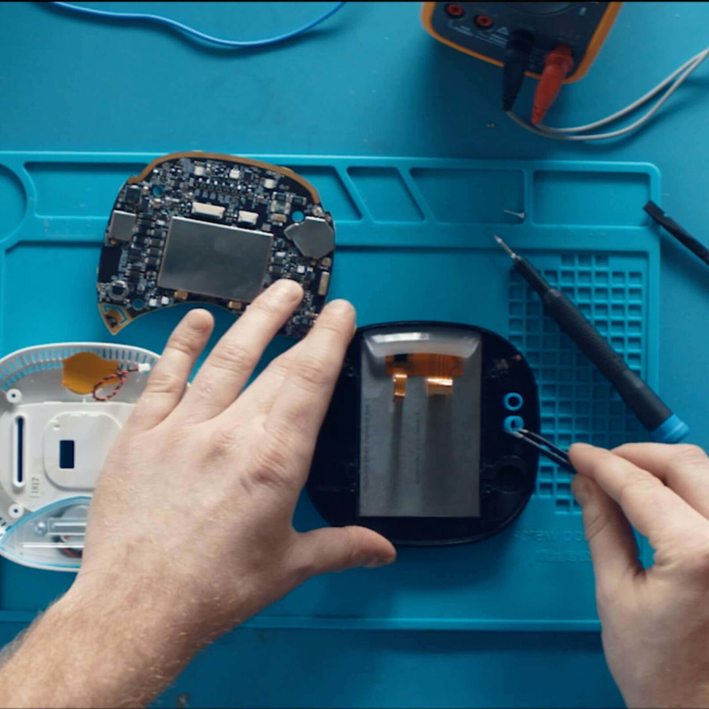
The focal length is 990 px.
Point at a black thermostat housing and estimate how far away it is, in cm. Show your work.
Location: (428, 436)
Endpoints: (339, 523), (515, 348)
Span in the image = √((515 − 339)² + (523 − 348)²) = 248 px
True span ≈ 11.6 cm
Distance = focal length × true span / span in the image = 990 × 11.6 / 248 = 46.3 cm
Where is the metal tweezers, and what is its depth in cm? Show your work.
Location: (543, 446)
Endpoints: (512, 428), (575, 470)
Span in the image = √((575 − 512)² + (470 − 428)²) = 76 px
True span ≈ 3.5 cm
Distance = focal length × true span / span in the image = 990 × 3.5 / 76 = 45.6 cm
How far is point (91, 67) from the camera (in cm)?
48.0
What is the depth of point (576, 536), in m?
0.472
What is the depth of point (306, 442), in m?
0.410
